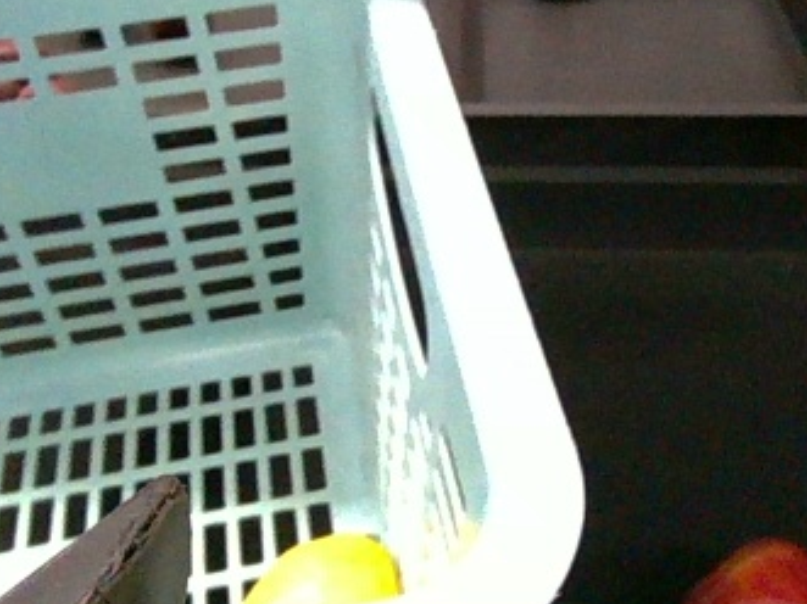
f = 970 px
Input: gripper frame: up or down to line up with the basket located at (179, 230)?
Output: down
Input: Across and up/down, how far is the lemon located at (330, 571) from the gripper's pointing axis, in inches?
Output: 2.9 inches left / 7.5 inches down
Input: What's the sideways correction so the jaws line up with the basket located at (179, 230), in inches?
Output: 5.6 inches left
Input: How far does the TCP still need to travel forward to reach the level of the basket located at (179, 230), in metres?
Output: 0.280 metres
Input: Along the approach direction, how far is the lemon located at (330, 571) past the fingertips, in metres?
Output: 0.179 metres
